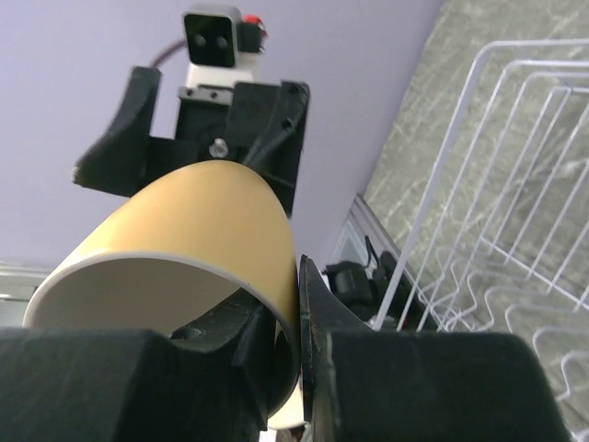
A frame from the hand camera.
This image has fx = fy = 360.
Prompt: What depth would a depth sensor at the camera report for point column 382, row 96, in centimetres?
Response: 73.4 cm

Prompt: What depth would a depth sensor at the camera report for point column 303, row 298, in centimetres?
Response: 9.5 cm

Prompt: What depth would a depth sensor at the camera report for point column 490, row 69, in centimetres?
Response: 51.3 cm

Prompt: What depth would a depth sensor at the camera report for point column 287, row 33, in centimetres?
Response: 63.6 cm

